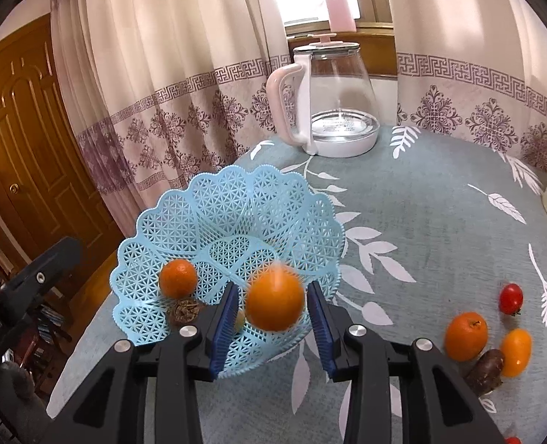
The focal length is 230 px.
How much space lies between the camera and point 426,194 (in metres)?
0.247

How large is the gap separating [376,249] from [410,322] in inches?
3.25

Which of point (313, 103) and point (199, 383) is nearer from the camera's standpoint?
point (199, 383)

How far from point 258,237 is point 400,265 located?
15.2cm

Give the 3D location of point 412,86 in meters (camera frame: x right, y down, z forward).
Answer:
(0.285, -0.282, 0.341)

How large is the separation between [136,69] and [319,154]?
83.7cm

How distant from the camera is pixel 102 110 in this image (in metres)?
0.903

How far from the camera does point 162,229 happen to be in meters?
0.239

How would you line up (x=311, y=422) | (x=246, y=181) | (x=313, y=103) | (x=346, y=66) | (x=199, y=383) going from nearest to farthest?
(x=311, y=422) → (x=199, y=383) → (x=246, y=181) → (x=346, y=66) → (x=313, y=103)

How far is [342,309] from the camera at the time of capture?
0.091m

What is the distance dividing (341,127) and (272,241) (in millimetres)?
253

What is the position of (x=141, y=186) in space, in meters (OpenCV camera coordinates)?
(-0.710, -0.194, 1.067)

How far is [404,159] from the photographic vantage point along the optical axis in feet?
1.027

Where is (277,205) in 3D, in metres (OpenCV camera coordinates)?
(0.004, -0.018, 0.242)

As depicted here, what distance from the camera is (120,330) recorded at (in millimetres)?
182

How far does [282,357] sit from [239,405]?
53 millimetres

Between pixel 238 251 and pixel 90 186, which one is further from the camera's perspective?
pixel 90 186

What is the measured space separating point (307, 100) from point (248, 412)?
38.1cm

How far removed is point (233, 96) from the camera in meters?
0.560

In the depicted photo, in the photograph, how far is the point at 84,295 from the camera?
4.053ft

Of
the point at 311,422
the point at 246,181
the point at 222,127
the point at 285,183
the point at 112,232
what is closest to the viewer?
the point at 311,422

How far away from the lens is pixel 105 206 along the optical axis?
1.375m

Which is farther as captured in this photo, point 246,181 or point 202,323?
point 246,181
